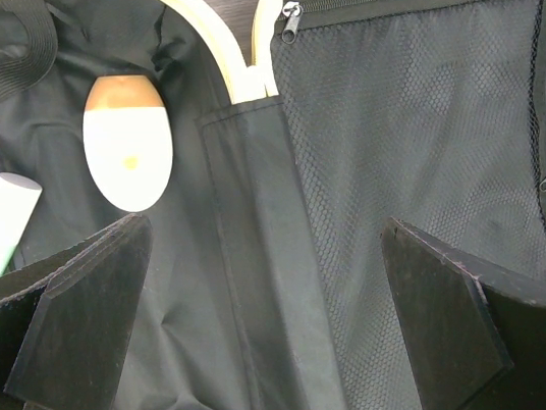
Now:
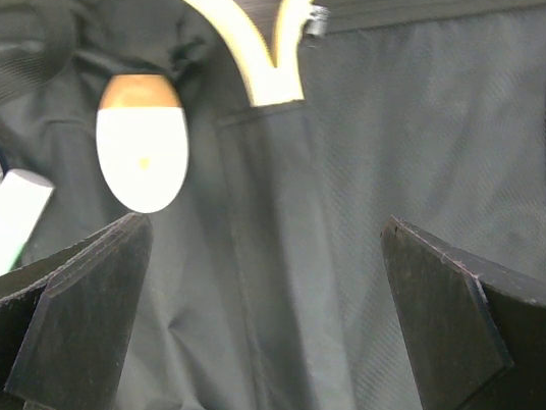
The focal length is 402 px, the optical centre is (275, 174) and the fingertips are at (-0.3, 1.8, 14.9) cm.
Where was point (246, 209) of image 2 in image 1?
[230, 206]
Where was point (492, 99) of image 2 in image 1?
[474, 90]
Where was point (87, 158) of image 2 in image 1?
[73, 160]
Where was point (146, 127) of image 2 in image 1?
[131, 127]
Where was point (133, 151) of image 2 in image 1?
[119, 151]
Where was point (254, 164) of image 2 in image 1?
[235, 161]
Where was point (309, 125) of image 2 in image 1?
[287, 121]
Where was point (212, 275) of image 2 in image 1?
[201, 272]
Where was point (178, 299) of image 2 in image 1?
[169, 296]
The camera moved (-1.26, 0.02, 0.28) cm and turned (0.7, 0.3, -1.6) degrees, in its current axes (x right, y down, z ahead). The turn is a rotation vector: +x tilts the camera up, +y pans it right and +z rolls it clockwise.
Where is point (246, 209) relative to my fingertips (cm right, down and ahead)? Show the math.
In image 1: (230, 206)
Lens distortion: small
Without the rotation = (230, 206) rotated by (-0.7, -0.3, 1.6) degrees = (227, 210)
Shift in x = 227 − 246 = -19 px
Pixels from centre = 227 − 275 = -48 px
Depth = (focal length × move right − pixels from centre × move ahead) ÷ shift = (402 × (-1.26) − (-48) × 0.28) ÷ (-19) = (-506.52 − (-13.44)) ÷ (-19) = -493.08 ÷ (-19) = 26.0 cm
Right of the camera = (x − centre x) × depth ÷ focal length = (246 − 275) × 26.0 ÷ 402 = -1.9 cm
Down from the camera = (y − centre y) × depth ÷ focal length = (209 − 174) × 26.0 ÷ 402 = 2.3 cm
Offset = (right, down, depth) − fingertips = (-1.9, 2.3, 26.0) − (-0.3, 1.8, 14.9) = (-1.6, 0.5, 11.1) cm
Between the fingers? no
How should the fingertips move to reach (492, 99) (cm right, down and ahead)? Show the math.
In image 1: (474, 90)
Lens distortion: small
Without the rotation = (474, 90) rotated by (-0.7, -0.3, 1.6) degrees = (473, 101)
Shift in x = 473 − 492 = -19 px
Pixels from centre = 473 − 275 = 198 px
Depth = (focal length × move right − pixels from centre × move ahead) ÷ shift = (402 × (-1.26) − 198 × 0.28) ÷ (-19) = (-506.52 − 55.44) ÷ (-19) = -561.96 ÷ (-19) = 29.6 cm
Right of the camera ≈ 16.2 cm
Down from the camera ≈ -5.6 cm
Offset = (right, down, depth) − fingertips = (16.2, -5.6, 29.6) − (-0.3, 1.8, 14.9) = (16.5, -7.4, 14.7) cm
Between the fingers? no
